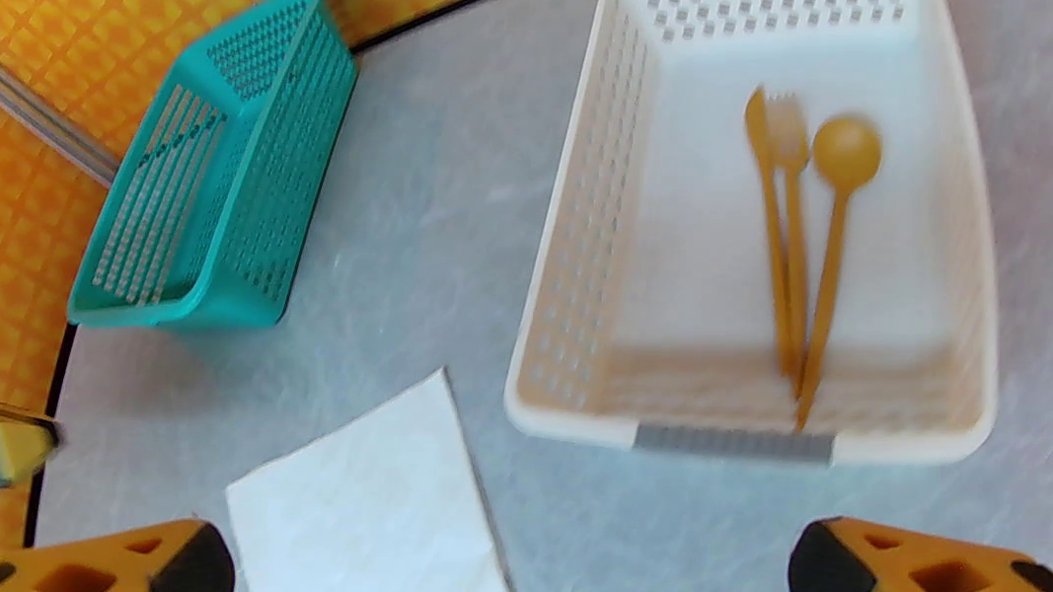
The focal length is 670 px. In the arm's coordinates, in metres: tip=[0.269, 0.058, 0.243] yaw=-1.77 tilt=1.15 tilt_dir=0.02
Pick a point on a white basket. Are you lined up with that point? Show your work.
White basket: at (579, 270)
Going straight down, the gripper lands at: (733, 585)
Offset right in the picture: about -0.051 m
Offset up in the picture: about 0.168 m
Picture right, in the arm's axes = (cos(yaw), sin(yaw)) = (cos(-1.77), sin(-1.77)) = (-0.198, -0.980)
Picture up, in the arm's axes = (-sin(yaw), cos(yaw)) = (0.980, -0.198)
Move = offset right * picture right + offset up * picture up = -0.051 * (-0.198, -0.980) + 0.168 * (0.980, -0.198) = (0.175, 0.017) m
Target = tip + move = (0.269, 0.058) + (0.175, 0.017) = (0.444, 0.075) m
Length of the move = sqrt(0.175^2 + 0.017^2) = 0.176 m
Lined up (within 0.02 m)? 0.176 >= 0.02, so no
